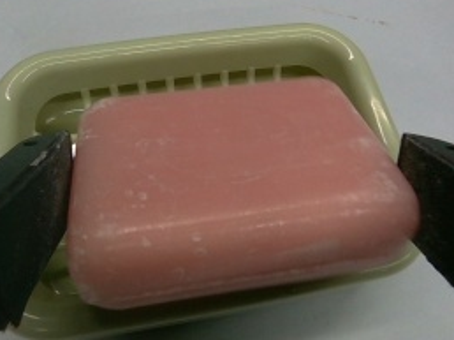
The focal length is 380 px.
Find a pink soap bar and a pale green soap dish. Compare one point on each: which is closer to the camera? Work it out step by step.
Pink soap bar: pixel (243, 192), depth: about 7.1 cm
Pale green soap dish: pixel (62, 80), depth: about 12.5 cm
Depths: 7.1 < 12.5
Closer: pink soap bar
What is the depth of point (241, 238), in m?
0.072
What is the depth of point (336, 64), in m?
0.130
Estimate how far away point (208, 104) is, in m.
0.090
